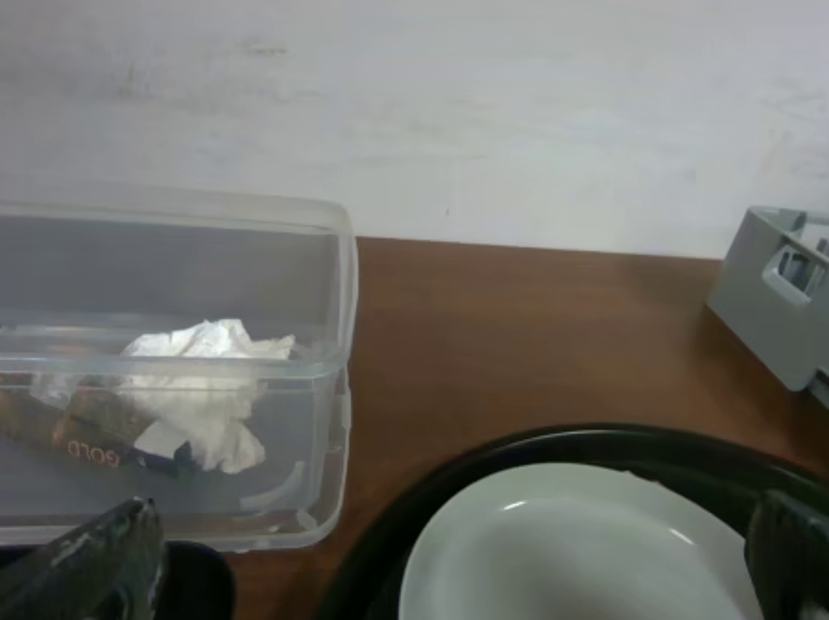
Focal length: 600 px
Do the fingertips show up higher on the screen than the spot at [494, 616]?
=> Yes
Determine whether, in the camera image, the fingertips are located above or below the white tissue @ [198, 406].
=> Below
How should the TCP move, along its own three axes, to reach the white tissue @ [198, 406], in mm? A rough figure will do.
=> Left 108 mm; down 70 mm; forward 134 mm
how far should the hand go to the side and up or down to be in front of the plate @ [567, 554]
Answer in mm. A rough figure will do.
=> Right 55 mm; down 171 mm
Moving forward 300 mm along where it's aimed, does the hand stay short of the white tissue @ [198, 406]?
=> No
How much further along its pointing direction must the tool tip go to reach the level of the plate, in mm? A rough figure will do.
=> Around 149 mm
